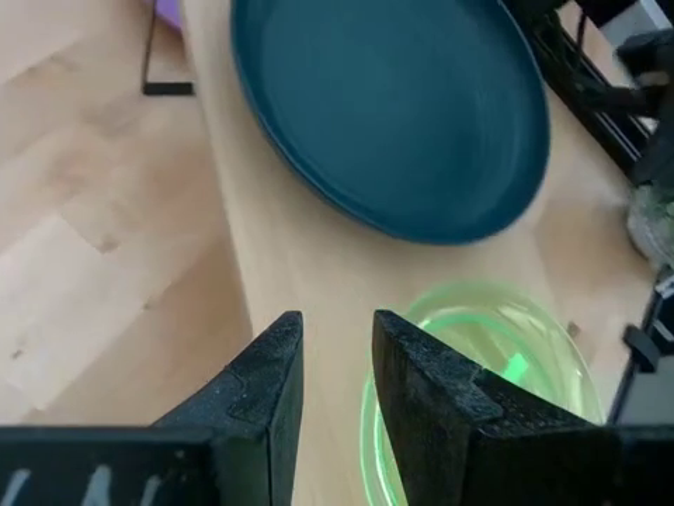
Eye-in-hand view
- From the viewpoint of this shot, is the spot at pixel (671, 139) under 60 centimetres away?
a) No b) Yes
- b)
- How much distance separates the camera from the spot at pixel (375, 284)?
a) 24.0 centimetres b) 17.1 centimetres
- a)
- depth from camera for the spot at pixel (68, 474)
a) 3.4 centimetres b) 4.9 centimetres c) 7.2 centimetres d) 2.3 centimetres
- a)
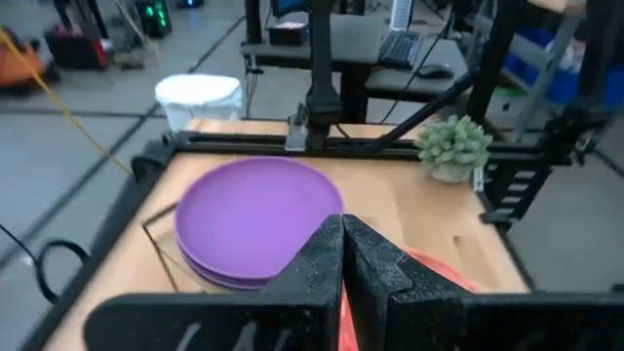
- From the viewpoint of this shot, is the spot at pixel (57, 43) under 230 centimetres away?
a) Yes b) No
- b)
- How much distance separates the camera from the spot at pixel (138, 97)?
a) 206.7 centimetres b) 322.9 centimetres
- b)
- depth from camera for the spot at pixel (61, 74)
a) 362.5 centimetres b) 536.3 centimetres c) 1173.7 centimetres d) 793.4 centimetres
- a)
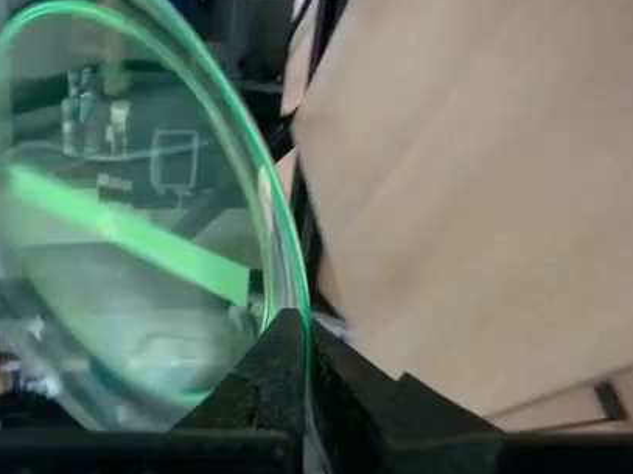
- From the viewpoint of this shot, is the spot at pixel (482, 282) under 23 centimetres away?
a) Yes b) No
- a)
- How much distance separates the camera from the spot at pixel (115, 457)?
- 3.4 centimetres
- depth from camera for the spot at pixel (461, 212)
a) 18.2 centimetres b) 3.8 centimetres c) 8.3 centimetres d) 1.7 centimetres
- a)
